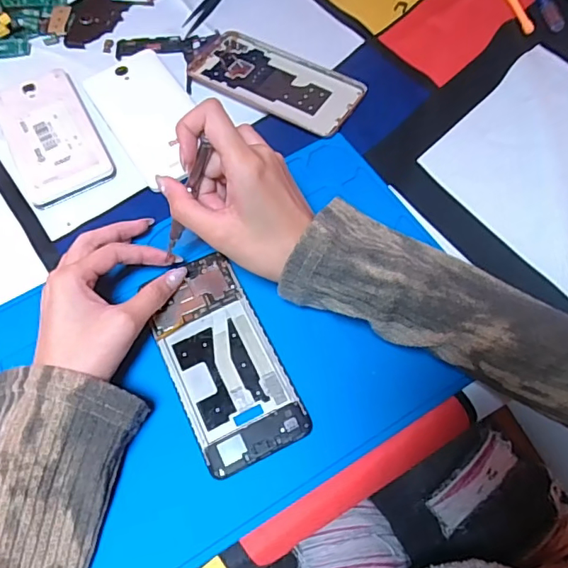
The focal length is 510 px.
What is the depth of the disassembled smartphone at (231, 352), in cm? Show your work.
Edges: (188, 264), (284, 448)
Physical size across the view ≈ 14.3 cm
Size in the image = √((284 - 188)² + (448 - 264)²) = 208 px
Distance = focal length × physical size / size in the image = 510 × 14.3 / 208 = 35.1 cm
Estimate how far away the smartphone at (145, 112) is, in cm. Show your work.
Edges: (110, 67), (184, 177)
Physical size across the view ≈ 11.8 cm
Size in the image = √((184 - 110)² + (177 - 67)²) = 133 px
Distance = focal length × physical size / size in the image = 510 × 11.8 / 133 = 45.2 cm
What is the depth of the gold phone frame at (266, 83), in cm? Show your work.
Edges: (198, 50), (351, 114)
Physical size across the view ≈ 15.0 cm
Size in the image = √((351 - 198)² + (114 - 50)²) = 166 px
Distance = focal length × physical size / size in the image = 510 × 15.0 / 166 = 46.1 cm
